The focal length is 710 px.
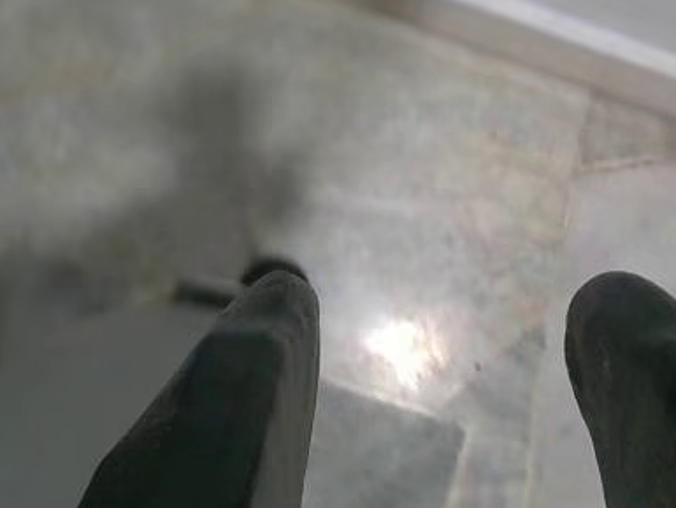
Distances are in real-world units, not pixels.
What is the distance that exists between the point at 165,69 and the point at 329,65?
0.141 metres

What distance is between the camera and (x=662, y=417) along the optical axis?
0.067 metres

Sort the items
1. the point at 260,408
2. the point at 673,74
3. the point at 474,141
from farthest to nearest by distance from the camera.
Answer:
the point at 474,141 → the point at 673,74 → the point at 260,408

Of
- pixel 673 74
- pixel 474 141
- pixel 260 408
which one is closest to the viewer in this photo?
pixel 260 408

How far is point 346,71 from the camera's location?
62.0 centimetres

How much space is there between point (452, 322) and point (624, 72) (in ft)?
0.839

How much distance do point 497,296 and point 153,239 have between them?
12.12 inches

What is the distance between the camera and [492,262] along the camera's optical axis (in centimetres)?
62.6

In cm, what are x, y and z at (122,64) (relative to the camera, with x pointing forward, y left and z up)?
(62.4, 18.6, 16.4)

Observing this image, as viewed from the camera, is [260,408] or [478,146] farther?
[478,146]

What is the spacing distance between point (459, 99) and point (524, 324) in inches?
8.23

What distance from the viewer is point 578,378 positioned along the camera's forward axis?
9.7 centimetres

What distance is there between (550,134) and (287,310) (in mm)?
584

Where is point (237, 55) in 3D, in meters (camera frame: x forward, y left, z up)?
(0.621, 0.086, 0.173)

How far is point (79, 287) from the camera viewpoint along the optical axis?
63.1 cm

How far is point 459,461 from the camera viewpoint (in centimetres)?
63.1

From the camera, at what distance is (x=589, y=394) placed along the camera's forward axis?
3.63 inches

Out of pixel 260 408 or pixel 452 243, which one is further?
pixel 452 243

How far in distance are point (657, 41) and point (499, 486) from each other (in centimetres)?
39.8

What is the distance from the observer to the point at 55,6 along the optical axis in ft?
2.044

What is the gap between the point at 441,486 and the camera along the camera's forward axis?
63.0 cm

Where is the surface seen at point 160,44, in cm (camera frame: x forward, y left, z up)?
(62.2, 15.3, 18.1)
